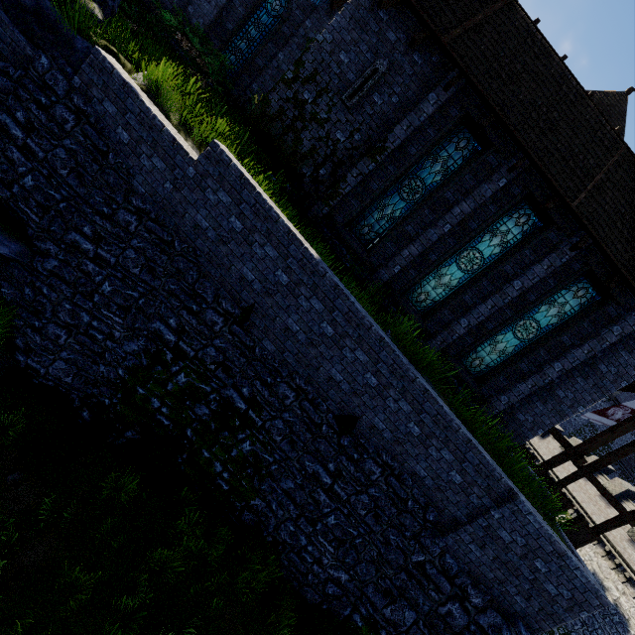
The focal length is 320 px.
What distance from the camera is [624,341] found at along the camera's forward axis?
10.2 metres

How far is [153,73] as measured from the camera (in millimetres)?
7562

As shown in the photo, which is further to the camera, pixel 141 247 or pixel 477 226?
pixel 477 226

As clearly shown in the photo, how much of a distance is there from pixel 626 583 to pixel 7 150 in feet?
130

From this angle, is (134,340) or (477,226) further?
(477,226)

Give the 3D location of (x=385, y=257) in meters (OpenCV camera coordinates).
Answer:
(2.28, -2.02, 10.67)

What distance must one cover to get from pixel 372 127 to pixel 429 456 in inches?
381

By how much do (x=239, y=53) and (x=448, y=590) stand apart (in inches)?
755

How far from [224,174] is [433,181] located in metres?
6.78

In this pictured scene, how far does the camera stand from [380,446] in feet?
24.3

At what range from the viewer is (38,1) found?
6848 millimetres

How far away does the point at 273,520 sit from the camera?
7.61 meters

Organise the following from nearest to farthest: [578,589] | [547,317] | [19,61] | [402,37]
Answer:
[19,61]
[578,589]
[402,37]
[547,317]

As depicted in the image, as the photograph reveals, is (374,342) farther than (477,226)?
No

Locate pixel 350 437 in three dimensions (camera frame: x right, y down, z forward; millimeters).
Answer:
(778, 2798, 7430)

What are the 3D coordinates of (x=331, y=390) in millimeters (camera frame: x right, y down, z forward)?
(330, 1675, 7293)

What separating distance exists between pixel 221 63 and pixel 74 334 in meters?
10.6

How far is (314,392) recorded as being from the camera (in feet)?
24.1

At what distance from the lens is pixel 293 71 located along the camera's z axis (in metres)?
10.1

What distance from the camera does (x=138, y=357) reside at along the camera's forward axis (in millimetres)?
7355

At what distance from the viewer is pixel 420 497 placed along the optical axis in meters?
7.48

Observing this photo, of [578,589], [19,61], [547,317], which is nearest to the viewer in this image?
[19,61]

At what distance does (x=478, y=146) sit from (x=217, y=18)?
38.3 feet
